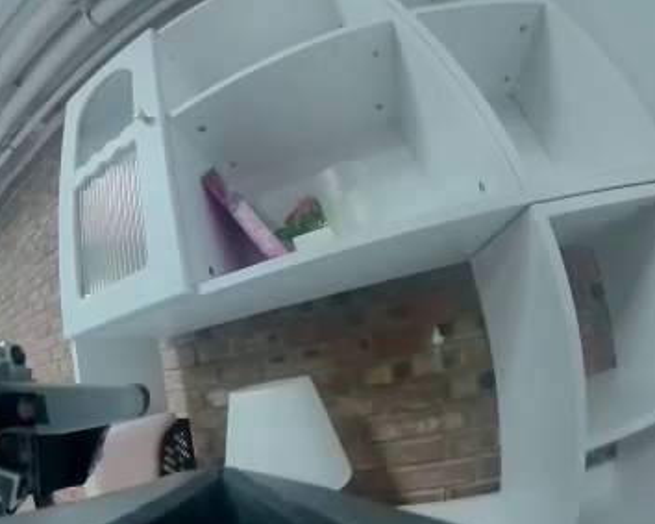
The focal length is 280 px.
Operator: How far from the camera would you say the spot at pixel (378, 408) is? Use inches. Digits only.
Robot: 21.3
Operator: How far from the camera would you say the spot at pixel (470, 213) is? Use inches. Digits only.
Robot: 12.3
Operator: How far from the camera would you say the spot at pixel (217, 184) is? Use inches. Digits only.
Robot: 17.8
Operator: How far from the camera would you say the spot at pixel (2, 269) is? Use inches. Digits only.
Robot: 33.7
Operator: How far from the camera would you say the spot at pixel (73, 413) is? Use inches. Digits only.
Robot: 3.5
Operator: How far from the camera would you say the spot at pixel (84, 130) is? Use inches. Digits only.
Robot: 18.2
